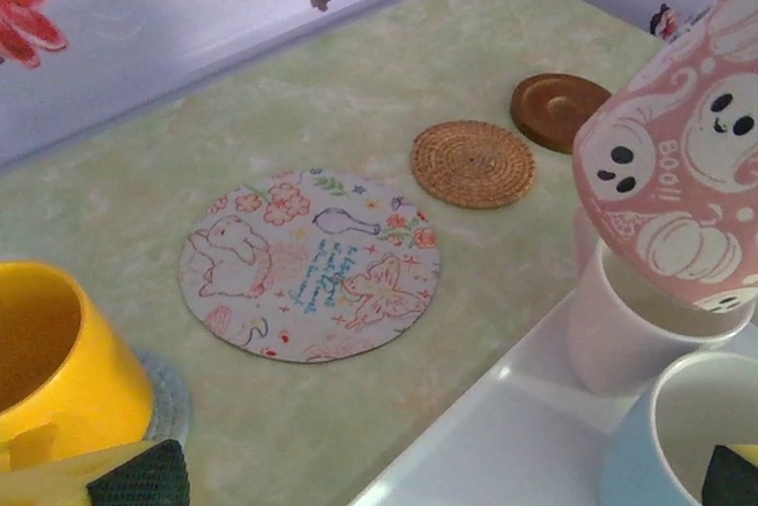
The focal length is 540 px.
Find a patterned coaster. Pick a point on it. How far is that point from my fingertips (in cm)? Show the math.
Where the fingertips would meet: at (443, 437), depth ≈ 9.5 cm
Patterned coaster: at (310, 265), depth ≈ 38.2 cm
Forward = object depth - fingertip depth = 38.2 - 9.5 = 28.7 cm
Right of the fingertips ≈ -9.1 cm
Down from the fingertips ≈ -3.2 cm
Distance = sqrt(forward^2 + right^2 + down^2) = sqrt(28.7^2 + (-9.1)^2 + (-3.2)^2) = 30.3 cm
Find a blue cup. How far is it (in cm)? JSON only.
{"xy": [714, 398], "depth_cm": 26.2}
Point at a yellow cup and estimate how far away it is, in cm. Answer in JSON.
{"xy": [74, 384], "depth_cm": 22.2}
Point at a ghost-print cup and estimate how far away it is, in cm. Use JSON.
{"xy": [724, 172], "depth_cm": 15.9}
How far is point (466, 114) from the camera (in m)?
0.504
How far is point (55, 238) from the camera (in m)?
0.379
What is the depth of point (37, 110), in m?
0.433
